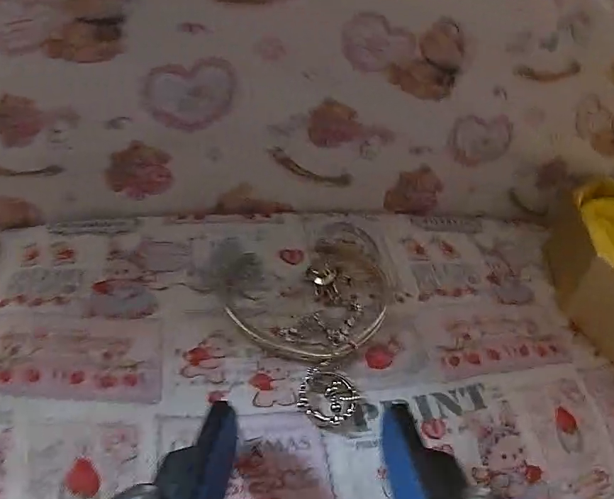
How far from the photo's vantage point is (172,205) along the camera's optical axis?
0.633 feet

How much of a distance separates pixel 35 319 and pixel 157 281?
0.05 m

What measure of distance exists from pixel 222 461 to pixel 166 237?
112 millimetres

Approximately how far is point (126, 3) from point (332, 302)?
13.8 centimetres

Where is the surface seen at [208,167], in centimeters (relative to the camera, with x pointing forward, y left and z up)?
(18.4, 4.2, 3.6)

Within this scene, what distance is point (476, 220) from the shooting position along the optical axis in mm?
226

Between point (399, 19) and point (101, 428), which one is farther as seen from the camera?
point (399, 19)

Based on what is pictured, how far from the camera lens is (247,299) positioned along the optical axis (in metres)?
0.17

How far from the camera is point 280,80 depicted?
16.1 cm

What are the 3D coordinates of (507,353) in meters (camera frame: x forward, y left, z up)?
(0.165, -0.084, -0.041)

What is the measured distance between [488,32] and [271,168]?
0.11 metres

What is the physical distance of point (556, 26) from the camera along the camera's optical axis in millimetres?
152

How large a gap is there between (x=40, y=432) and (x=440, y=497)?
119 millimetres

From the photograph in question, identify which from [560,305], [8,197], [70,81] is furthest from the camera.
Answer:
[560,305]

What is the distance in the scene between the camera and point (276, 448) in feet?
0.41

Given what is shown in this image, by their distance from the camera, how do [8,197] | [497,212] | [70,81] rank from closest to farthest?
[70,81] → [8,197] → [497,212]

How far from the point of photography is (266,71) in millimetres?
157

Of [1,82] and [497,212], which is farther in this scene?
[497,212]

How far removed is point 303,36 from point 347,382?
0.415 ft

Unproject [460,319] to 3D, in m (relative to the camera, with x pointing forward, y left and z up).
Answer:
(0.175, -0.065, -0.028)

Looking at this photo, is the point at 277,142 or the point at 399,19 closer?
the point at 399,19

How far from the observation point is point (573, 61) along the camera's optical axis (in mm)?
165

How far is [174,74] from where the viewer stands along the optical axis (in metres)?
0.15
